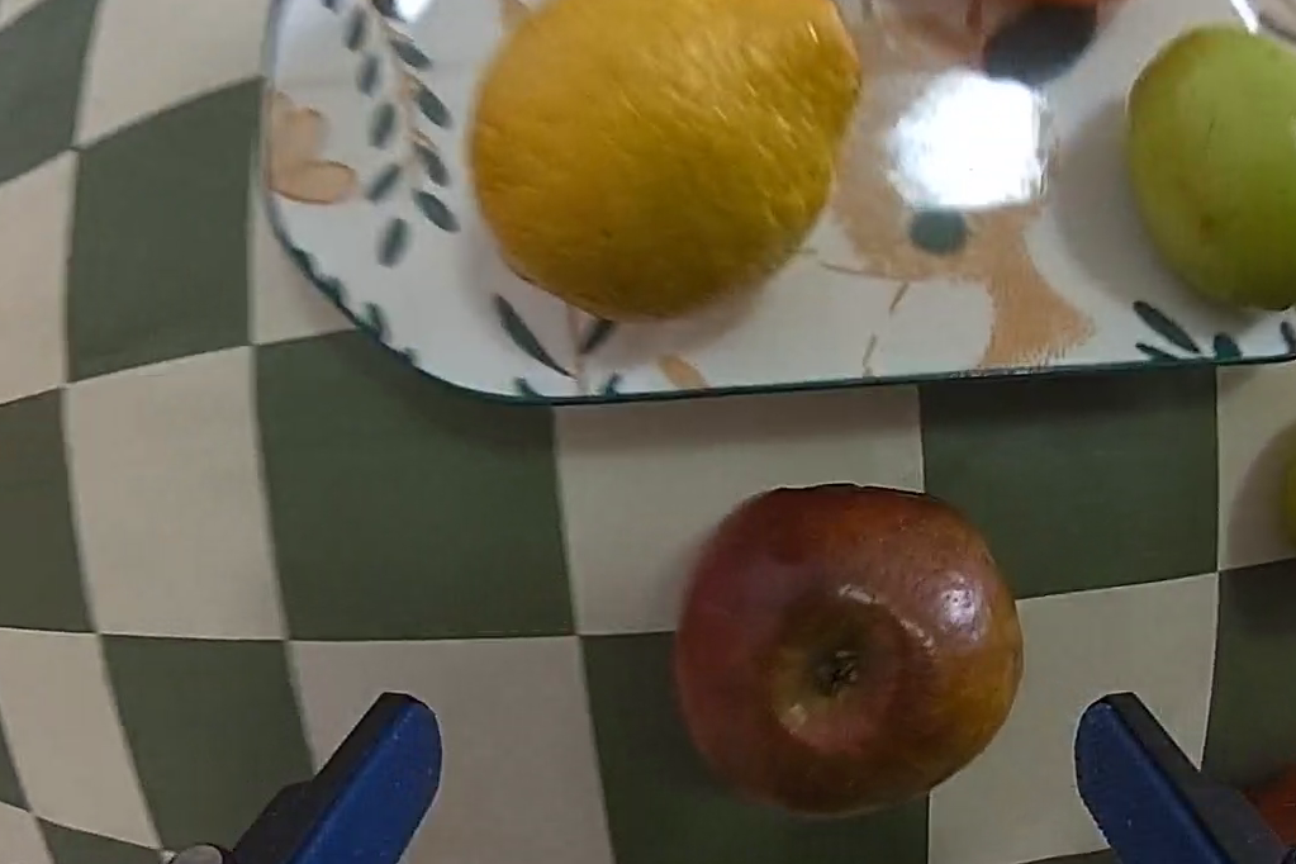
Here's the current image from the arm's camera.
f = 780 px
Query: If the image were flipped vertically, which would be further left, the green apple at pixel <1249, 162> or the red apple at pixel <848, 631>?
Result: The red apple
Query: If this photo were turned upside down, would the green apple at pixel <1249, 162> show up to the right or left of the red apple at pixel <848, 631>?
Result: Left
